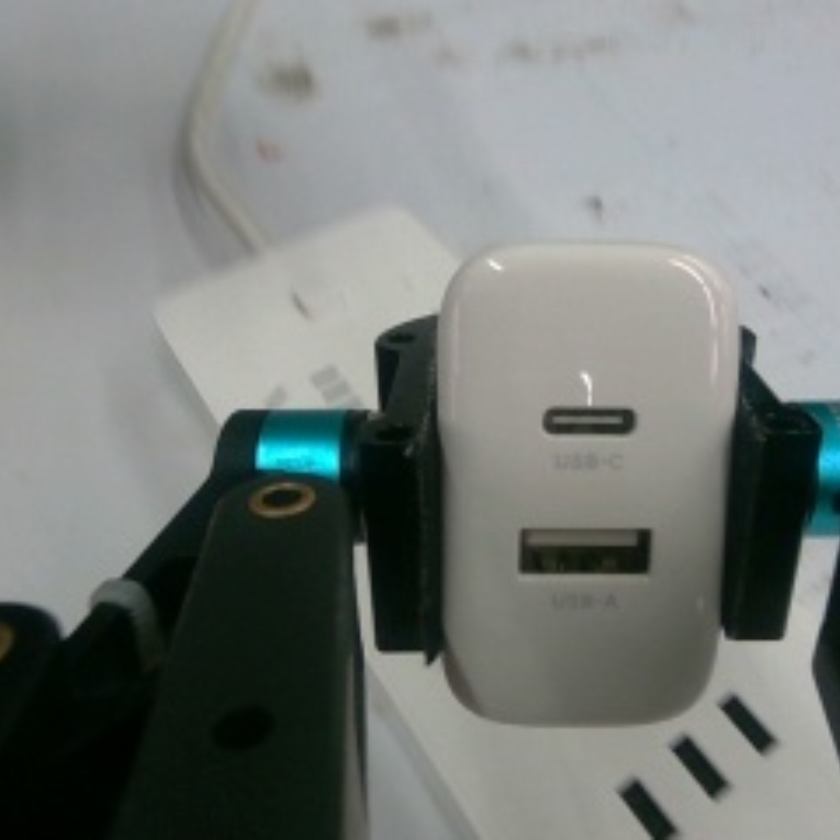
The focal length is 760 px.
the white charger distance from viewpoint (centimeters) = 8.0
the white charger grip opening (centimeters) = 3.0
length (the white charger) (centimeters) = 5.3
